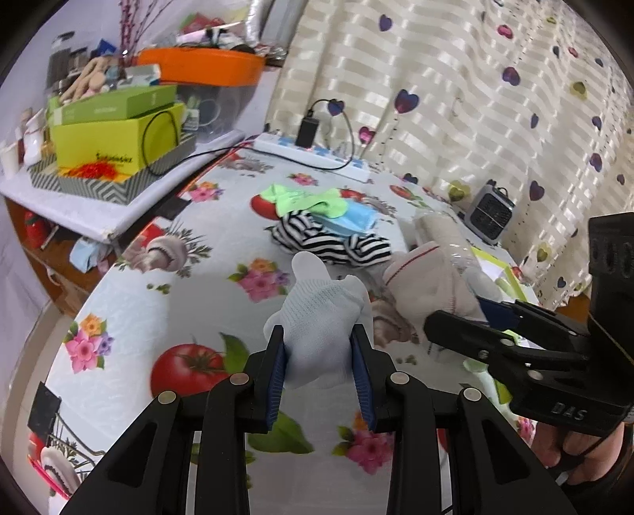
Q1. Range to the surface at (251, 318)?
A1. Somewhere near 20.3 centimetres.

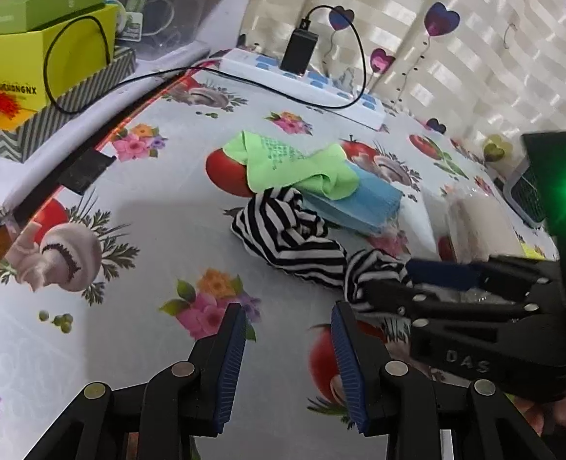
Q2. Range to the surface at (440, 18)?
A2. Somewhere near 35.5 centimetres.

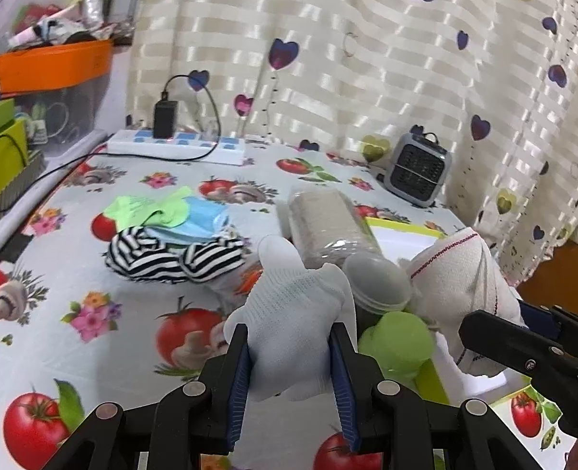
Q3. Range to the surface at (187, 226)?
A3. Somewhere near 31.0 centimetres.

